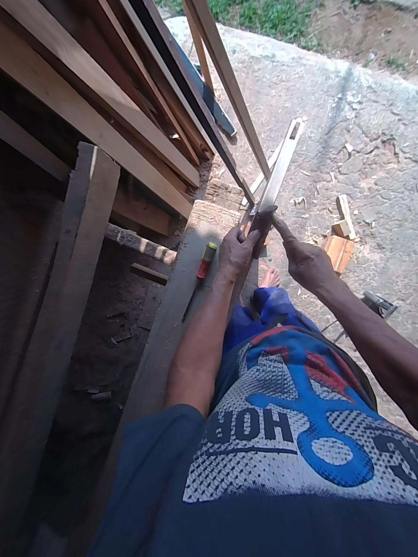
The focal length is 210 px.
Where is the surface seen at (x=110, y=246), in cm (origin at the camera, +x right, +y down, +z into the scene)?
(-56.6, -18.3, 119.5)

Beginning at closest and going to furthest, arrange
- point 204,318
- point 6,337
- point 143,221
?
point 204,318 < point 6,337 < point 143,221

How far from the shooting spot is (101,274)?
3.886 ft

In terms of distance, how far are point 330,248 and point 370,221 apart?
291mm

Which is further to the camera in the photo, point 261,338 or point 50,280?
point 50,280

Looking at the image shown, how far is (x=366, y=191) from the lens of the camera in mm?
1222

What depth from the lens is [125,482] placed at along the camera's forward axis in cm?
20.6

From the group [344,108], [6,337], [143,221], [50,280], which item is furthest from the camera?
[344,108]

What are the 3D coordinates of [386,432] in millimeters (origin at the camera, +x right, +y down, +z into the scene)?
(180, 156, 211)

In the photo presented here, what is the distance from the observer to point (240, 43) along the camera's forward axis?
48.58 inches

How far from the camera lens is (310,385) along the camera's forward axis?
0.993ft

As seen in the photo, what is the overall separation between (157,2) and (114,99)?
53.41 inches

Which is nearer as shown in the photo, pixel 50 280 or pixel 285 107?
pixel 50 280

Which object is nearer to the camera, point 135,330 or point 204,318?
point 204,318

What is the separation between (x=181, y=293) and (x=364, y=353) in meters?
0.43

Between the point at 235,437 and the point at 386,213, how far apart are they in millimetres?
1522

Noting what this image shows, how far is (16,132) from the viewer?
0.57 m

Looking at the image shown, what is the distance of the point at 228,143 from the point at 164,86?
0.54m

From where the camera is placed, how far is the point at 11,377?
68.9cm

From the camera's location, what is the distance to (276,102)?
1.23 meters

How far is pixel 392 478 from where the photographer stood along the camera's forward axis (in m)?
0.17

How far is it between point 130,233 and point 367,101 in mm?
1525

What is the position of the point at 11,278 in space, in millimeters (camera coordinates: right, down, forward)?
(-740, 2, 780)
